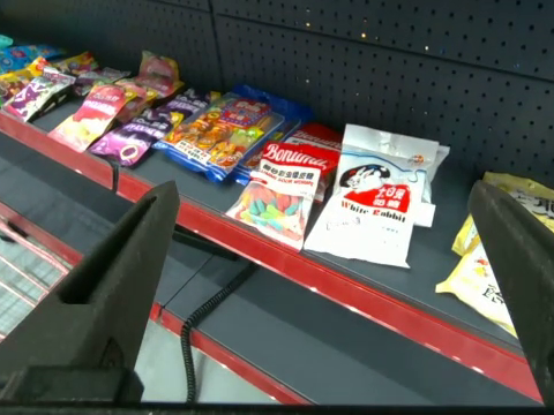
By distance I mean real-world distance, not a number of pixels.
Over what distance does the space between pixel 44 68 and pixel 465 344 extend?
993mm

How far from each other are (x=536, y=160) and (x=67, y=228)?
117.1 centimetres

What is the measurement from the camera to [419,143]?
1.853 ft

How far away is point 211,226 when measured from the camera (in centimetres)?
58.3

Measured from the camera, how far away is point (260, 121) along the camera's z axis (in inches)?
26.92

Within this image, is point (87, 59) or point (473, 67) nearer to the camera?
point (473, 67)

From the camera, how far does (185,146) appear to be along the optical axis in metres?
0.644

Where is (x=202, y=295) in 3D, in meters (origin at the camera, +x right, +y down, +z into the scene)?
(-0.182, 0.218, 0.939)

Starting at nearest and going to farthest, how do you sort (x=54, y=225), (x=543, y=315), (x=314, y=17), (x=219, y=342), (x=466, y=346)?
(x=543, y=315) → (x=466, y=346) → (x=314, y=17) → (x=219, y=342) → (x=54, y=225)

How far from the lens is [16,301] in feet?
3.570

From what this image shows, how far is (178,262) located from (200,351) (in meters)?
0.234

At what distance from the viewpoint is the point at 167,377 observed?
2.996 ft

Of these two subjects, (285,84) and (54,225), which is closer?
(285,84)

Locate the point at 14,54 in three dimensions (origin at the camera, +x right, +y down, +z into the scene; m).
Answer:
(-0.650, -0.380, 0.962)

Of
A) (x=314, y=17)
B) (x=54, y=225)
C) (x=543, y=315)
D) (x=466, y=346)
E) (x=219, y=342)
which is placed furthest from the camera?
(x=54, y=225)

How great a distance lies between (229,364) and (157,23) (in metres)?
0.769

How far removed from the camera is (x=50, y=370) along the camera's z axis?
6.2 centimetres

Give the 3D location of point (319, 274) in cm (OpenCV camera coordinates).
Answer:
(5.8, 9.1, 50.7)

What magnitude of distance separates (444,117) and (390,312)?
0.331 metres

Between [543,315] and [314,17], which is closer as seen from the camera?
[543,315]

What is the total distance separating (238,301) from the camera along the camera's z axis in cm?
92.0

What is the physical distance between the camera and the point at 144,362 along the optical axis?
0.943m

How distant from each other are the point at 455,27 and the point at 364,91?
6.87 inches
